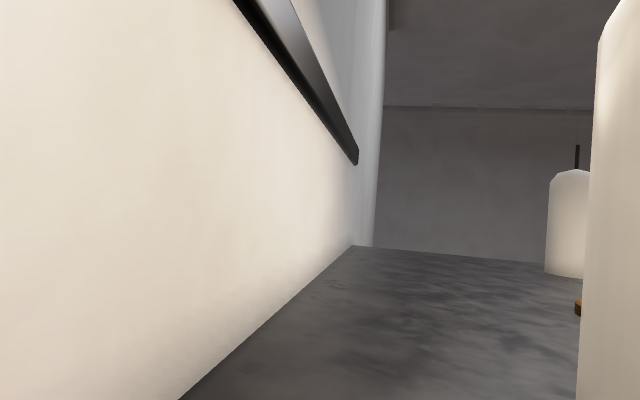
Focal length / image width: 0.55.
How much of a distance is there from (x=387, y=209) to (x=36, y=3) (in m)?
4.452

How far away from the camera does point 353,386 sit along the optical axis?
0.201m

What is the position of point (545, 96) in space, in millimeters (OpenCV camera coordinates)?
(2361, -1084, 3744)

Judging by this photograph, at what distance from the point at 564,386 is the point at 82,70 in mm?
294

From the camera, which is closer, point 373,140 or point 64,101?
point 64,101

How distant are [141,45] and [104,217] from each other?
64 mm

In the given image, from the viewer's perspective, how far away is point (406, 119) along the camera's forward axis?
14.573 feet

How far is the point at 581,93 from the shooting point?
358.2 cm

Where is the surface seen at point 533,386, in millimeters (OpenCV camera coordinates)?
(130, 114, 218)

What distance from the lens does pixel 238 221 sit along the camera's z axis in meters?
0.230

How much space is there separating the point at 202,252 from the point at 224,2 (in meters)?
0.133

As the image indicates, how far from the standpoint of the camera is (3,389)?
9.2 cm

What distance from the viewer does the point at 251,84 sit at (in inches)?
9.21

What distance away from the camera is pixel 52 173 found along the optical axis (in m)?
0.101

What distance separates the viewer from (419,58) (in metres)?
3.072

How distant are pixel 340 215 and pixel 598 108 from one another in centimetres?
56.8

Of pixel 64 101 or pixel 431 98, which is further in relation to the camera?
pixel 431 98

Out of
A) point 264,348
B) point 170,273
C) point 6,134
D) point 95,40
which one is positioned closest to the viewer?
point 6,134

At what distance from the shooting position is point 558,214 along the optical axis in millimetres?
725

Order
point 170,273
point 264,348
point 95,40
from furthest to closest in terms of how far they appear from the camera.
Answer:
1. point 264,348
2. point 170,273
3. point 95,40

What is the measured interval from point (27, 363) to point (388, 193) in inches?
175.36

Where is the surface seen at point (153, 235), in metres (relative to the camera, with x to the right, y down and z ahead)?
(-0.068, 0.015, 0.147)

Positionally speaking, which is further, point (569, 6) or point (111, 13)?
point (569, 6)
